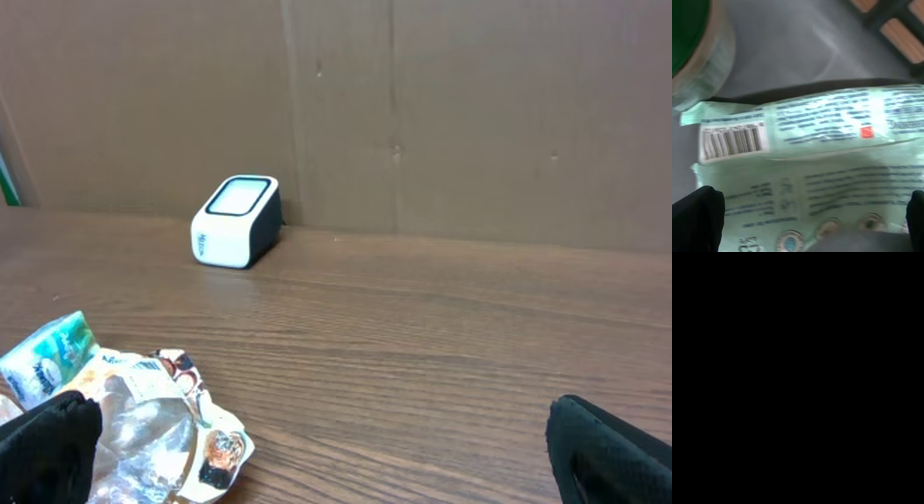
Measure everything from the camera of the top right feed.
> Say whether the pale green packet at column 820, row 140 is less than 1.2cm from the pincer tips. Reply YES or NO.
NO
